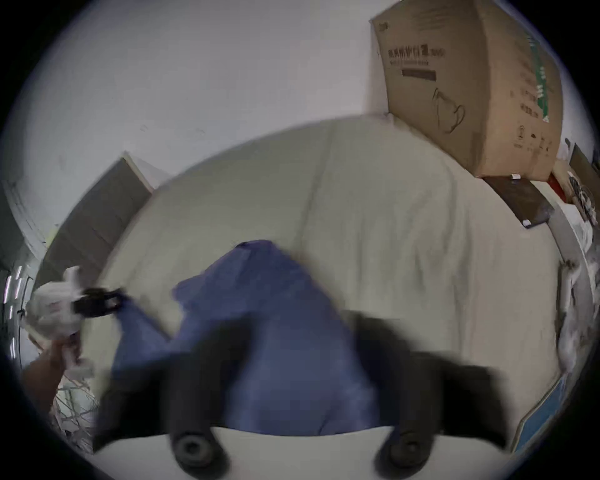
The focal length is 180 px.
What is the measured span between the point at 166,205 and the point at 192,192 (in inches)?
6.65

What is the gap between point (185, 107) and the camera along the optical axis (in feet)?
1.961

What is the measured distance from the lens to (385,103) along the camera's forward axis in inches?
24.07

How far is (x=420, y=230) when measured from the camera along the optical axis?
0.223 metres

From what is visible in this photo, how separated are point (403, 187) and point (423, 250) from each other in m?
0.143

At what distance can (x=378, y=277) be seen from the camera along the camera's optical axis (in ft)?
0.657

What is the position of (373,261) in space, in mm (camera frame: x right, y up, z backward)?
(95, -27, -216)

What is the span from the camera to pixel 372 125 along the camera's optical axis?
53.0 centimetres

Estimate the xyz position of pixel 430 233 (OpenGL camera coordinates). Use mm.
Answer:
(190, 10, -214)

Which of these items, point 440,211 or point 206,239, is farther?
point 206,239

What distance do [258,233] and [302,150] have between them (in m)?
0.333

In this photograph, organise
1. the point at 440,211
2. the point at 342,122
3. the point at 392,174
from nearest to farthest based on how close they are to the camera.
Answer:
the point at 440,211 → the point at 392,174 → the point at 342,122

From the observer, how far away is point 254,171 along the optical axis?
1.595ft

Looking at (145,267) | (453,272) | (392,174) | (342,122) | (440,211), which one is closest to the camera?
(453,272)

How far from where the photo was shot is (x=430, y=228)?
0.719 feet

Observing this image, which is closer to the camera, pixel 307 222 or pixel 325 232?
pixel 325 232

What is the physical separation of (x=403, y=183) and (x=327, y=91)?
0.633 metres

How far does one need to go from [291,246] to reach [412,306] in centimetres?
18.4

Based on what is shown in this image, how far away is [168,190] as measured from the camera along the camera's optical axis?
73.9 centimetres

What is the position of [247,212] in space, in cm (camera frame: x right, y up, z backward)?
(-11.1, 5.9, -35.9)

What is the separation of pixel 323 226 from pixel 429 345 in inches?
8.67

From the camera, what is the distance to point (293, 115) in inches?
27.32
